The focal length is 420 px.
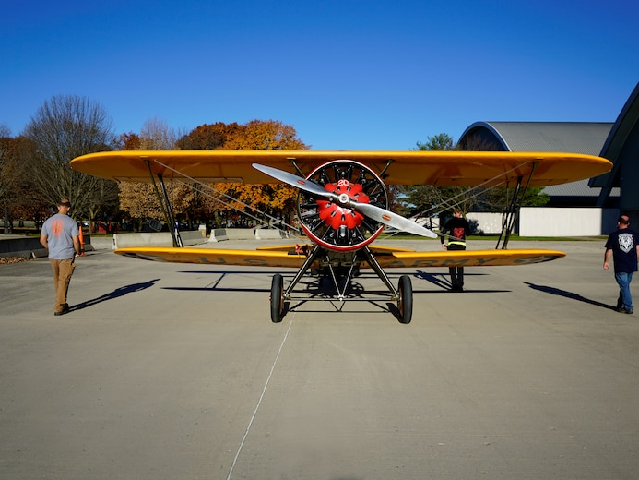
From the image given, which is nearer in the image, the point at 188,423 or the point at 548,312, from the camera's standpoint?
the point at 188,423

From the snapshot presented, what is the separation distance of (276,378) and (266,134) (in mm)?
35153

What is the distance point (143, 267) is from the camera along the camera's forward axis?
1368cm

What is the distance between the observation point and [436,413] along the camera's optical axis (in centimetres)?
329

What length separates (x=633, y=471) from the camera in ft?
8.27

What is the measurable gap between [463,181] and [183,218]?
127 feet

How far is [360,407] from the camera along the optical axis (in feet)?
11.1

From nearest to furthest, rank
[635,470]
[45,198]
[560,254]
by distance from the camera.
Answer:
1. [635,470]
2. [560,254]
3. [45,198]

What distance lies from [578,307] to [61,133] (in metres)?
32.5

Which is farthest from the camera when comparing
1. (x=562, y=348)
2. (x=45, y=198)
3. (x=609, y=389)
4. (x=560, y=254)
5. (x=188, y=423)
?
(x=45, y=198)

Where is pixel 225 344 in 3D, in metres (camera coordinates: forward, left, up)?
(5.14, 1.15, -1.28)

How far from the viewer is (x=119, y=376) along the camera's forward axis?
4.07 metres

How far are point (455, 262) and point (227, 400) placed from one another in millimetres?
4634

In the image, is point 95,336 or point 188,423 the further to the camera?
point 95,336

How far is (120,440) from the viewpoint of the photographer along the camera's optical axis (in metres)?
2.87

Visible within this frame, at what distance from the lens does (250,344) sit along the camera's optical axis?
5142mm

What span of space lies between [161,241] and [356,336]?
22.2 m

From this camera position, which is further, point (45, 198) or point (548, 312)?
point (45, 198)

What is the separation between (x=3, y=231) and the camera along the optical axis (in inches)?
1899

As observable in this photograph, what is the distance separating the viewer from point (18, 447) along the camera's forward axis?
2799 mm

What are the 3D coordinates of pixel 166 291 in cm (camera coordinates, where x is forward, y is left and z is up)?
(908, 329, -110)

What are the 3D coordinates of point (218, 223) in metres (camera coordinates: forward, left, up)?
(42.23, 10.05, 1.62)

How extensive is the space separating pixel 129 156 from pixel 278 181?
88.7 inches
